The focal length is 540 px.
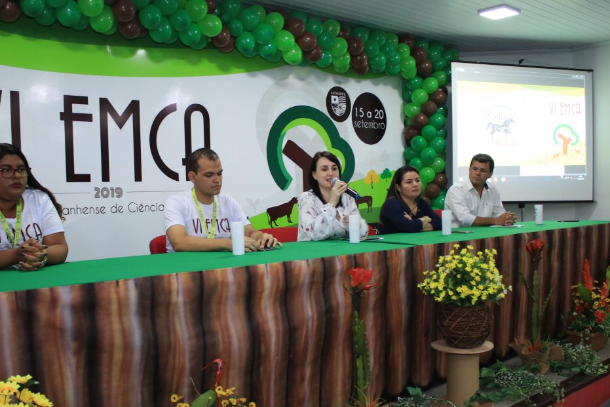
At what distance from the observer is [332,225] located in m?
2.85

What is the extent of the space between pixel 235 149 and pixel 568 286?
2.75m

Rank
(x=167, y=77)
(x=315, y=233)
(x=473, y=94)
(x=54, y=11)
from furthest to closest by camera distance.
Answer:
(x=473, y=94), (x=167, y=77), (x=54, y=11), (x=315, y=233)

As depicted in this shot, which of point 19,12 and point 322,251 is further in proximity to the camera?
point 19,12

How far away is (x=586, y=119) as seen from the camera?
254 inches

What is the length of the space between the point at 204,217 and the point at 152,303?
1.23m

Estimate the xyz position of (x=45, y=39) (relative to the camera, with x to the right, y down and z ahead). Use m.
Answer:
(-1.77, -1.12, 3.69)

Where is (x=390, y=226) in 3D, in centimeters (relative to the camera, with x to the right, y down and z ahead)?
(53, 14, 334)

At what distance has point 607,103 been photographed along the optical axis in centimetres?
641

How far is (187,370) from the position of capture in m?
1.69

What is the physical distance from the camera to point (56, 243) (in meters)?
2.23

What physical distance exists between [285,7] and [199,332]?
12.0 ft

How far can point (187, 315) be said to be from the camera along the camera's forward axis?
1688 millimetres

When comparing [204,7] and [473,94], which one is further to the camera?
[473,94]

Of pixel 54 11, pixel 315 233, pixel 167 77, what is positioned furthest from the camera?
pixel 167 77

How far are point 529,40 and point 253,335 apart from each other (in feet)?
18.3

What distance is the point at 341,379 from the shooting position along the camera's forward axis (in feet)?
6.97

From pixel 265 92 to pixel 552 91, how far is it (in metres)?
3.47

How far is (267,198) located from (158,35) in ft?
5.58

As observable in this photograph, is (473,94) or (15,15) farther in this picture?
(473,94)

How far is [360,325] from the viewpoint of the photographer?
78.7 inches

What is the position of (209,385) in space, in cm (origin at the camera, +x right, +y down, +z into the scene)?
(-31, 59, 175)

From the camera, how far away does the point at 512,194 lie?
20.1 ft
